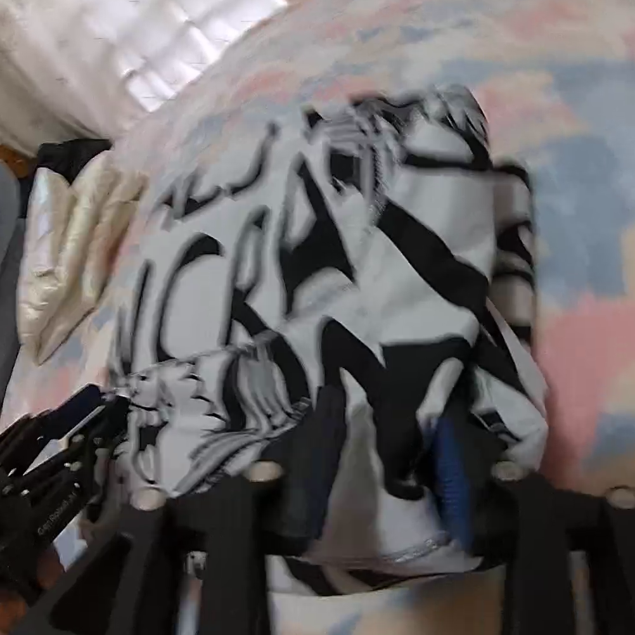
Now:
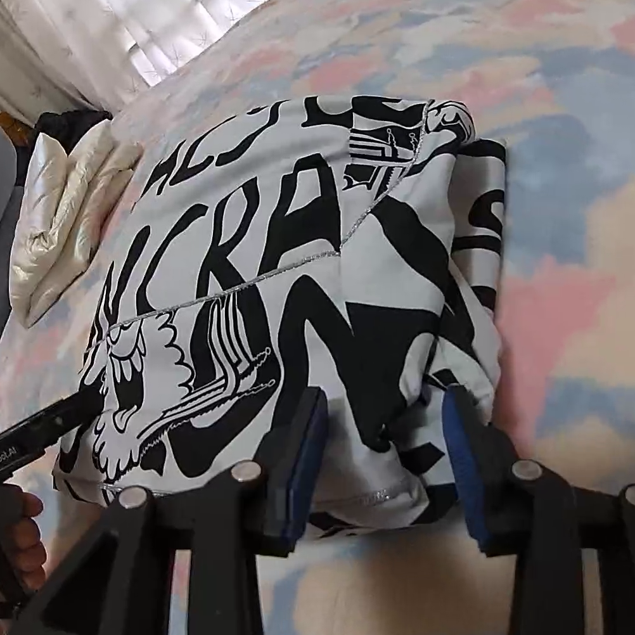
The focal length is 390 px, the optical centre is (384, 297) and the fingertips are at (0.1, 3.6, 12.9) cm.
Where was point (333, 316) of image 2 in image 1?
[371, 363]
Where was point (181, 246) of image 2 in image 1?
[196, 286]
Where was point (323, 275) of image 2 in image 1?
[348, 316]
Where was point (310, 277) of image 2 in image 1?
[335, 319]
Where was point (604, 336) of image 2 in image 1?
out of view
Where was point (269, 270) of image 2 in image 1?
[288, 311]
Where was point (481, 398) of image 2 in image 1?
[528, 436]
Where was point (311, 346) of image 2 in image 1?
[349, 393]
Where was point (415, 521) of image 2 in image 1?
[464, 570]
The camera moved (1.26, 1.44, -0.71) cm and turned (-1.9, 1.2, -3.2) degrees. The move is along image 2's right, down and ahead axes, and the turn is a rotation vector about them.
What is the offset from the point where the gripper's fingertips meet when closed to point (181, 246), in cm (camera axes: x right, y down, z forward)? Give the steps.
In image 1: (196, 286)
Lens distortion: too large to triangulate
Depth ~ 22.9 cm
Right of the camera ~ -13.3 cm
Down from the camera ~ -3.3 cm
From the fingertips = (right, down, depth) - fingertips = (-13.3, -3.3, 22.9) - (0.1, 3.6, 12.9) = (-13.4, -6.9, 10.0) cm
Is that point where the fingertips would close? no
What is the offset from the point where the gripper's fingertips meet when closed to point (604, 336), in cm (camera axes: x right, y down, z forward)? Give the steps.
In image 1: out of view, so can't triangulate
Depth ~ 14.1 cm
Right of the camera ~ 9.0 cm
Down from the camera ~ 1.6 cm
From the fingertips = (right, down, depth) - fingertips = (9.0, 1.6, 14.1) - (0.1, 3.6, 12.9) = (8.9, -2.0, 1.2) cm
Is that point where the fingertips would close? no
